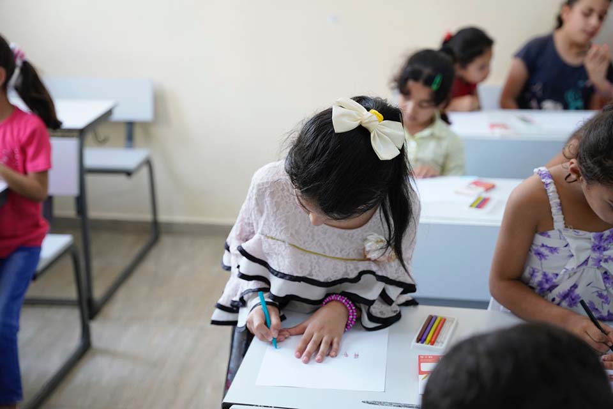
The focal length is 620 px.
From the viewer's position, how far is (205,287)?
2777mm

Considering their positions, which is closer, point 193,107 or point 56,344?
point 56,344

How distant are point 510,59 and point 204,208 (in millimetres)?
1704

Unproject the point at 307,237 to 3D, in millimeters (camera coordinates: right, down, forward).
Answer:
(2, 67, 1270)

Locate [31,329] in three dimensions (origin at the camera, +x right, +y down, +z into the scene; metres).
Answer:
(-1.07, 0.49, 2.44)

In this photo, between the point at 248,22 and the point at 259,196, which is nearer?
the point at 259,196

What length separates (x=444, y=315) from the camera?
1.31m

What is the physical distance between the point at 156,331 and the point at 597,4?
2.27m

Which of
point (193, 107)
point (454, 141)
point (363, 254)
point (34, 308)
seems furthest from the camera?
point (193, 107)

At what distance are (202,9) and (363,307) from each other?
210 cm

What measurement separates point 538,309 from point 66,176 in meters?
1.72

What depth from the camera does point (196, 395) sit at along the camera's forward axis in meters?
2.10

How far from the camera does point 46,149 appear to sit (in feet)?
6.33

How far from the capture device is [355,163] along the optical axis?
109 cm

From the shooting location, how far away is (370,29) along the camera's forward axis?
115 inches

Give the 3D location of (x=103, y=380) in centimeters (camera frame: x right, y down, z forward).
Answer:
(-70, 61, 216)

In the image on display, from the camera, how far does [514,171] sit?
2.39 metres

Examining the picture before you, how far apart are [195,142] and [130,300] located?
0.90 metres

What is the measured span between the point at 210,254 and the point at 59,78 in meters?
1.13

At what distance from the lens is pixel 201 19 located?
2957 mm

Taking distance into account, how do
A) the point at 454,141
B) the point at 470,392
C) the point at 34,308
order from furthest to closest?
the point at 34,308
the point at 454,141
the point at 470,392

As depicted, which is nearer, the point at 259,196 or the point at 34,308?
the point at 259,196

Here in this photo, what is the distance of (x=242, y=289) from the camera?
4.32 feet
